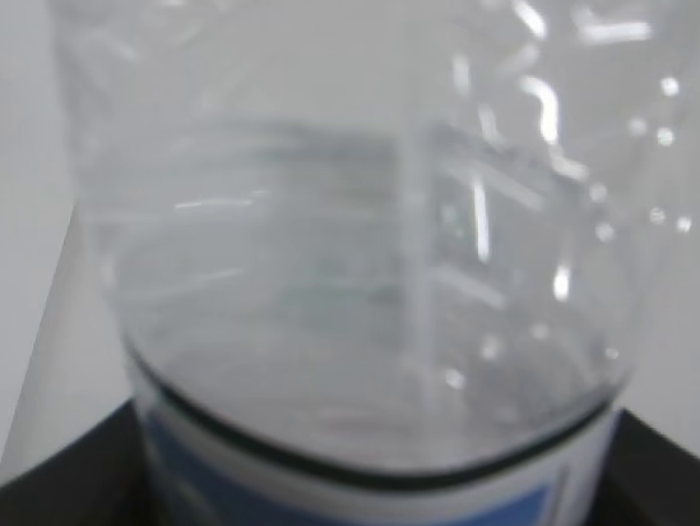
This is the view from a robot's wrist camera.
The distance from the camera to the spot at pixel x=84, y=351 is 446 millimeters.
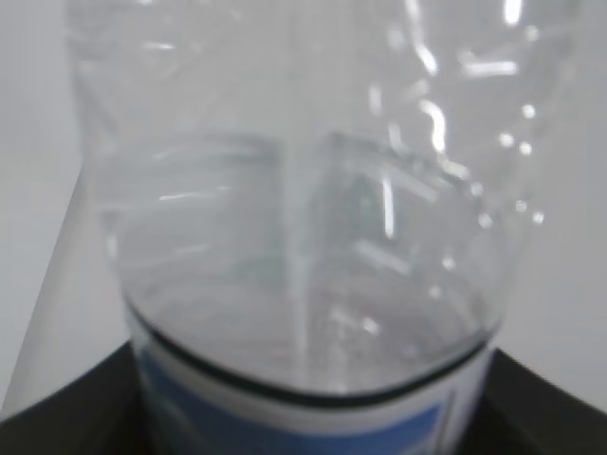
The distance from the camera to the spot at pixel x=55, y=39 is 441 millimeters.
